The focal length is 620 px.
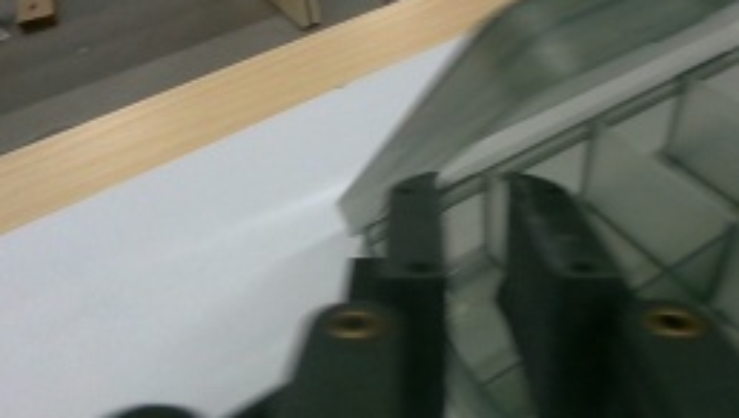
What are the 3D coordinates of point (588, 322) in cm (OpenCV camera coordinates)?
(2.6, 1.3, 7.2)

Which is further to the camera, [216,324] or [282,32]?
[282,32]

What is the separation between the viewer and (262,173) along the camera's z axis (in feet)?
0.956

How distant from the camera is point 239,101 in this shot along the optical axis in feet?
1.221

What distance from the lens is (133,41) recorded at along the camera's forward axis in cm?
180.8

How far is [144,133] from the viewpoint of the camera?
0.360m

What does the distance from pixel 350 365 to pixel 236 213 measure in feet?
0.707

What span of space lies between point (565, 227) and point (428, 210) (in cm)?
2.5

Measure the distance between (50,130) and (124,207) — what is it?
4.650 feet

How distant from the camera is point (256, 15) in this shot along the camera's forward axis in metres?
1.845

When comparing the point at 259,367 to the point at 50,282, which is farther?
the point at 50,282

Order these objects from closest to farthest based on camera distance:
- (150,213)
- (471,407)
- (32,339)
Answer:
1. (471,407)
2. (32,339)
3. (150,213)

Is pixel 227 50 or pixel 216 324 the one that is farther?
pixel 227 50

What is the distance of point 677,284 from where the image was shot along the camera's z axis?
0.601 feet

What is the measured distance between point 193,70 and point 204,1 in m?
0.411

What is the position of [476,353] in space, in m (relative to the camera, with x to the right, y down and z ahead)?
(0.035, 0.047, 0.200)

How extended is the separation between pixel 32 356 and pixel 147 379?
4.7 centimetres

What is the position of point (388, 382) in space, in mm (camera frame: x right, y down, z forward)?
(2, 17, 63)

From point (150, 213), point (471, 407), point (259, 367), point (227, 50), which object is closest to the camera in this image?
point (471, 407)

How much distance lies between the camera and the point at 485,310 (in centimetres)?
21.2

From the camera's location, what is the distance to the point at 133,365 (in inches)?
8.90

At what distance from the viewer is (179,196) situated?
0.287 m

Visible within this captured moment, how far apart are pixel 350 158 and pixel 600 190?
0.116 meters
